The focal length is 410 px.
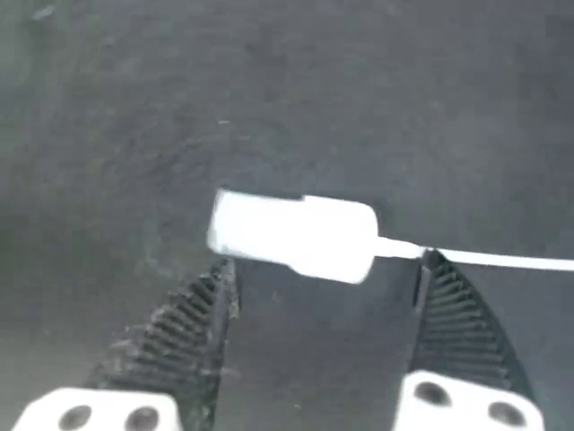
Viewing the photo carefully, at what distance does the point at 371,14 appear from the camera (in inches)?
3.91

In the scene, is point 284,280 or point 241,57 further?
point 284,280

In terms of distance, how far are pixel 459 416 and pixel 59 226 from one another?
0.119 metres

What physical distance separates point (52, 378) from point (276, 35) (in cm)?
15.1

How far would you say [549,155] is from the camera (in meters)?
0.120

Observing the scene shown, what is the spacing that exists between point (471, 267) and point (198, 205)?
9.4 centimetres

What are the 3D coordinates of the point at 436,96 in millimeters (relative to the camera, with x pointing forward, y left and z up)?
(111, -42, 31)

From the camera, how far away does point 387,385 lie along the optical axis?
6.57 inches

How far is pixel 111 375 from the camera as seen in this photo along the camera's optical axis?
8.3cm

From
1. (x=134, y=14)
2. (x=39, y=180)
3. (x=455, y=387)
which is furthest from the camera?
(x=39, y=180)

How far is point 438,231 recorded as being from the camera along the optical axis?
5.22 inches

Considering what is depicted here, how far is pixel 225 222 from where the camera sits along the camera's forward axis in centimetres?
12.8

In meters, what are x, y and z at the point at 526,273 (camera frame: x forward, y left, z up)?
(0.142, -0.085, -0.022)

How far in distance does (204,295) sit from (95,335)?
0.067m

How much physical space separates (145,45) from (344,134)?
2.24 inches

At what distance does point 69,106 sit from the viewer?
110 mm

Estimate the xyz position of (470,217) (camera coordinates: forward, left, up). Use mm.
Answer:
(130, -60, -2)

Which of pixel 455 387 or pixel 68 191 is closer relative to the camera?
pixel 455 387

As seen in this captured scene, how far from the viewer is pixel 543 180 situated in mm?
124

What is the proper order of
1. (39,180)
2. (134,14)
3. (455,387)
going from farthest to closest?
(39,180) > (134,14) > (455,387)

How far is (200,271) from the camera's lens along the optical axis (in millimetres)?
137
